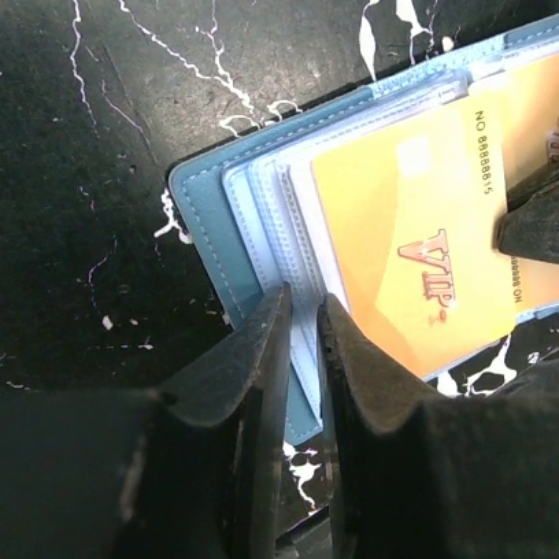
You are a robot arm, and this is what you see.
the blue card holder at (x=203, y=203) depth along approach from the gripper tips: 1.1 cm
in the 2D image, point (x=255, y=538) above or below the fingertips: Below
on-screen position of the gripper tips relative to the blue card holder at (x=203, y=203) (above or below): Below
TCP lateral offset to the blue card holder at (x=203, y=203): Left 2.4 cm
